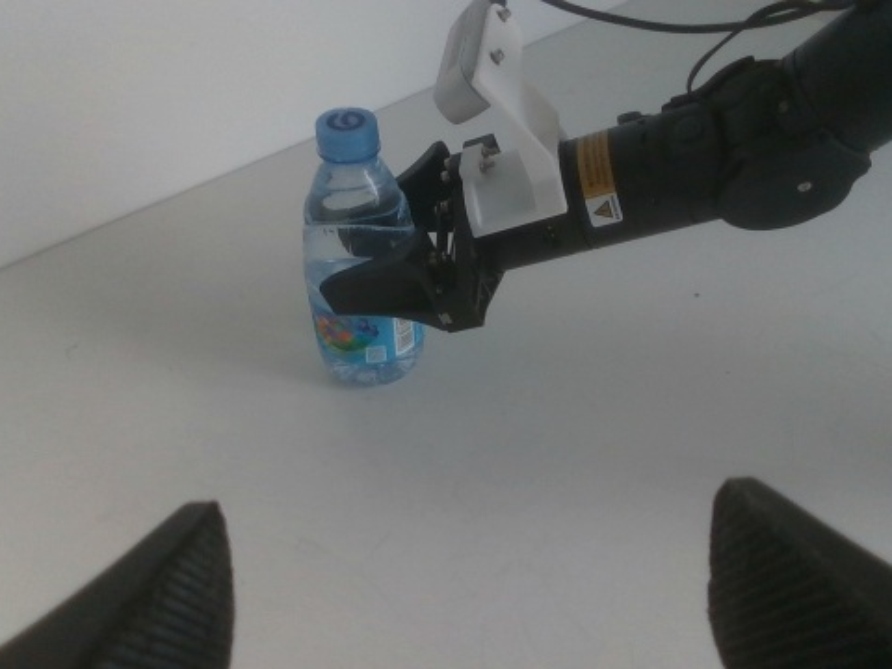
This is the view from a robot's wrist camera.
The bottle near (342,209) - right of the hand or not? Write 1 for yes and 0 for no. 0
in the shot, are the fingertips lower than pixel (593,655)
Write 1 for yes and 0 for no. 0
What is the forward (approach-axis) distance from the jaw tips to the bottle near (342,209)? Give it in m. 0.320 metres
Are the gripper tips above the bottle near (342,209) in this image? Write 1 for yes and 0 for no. 0
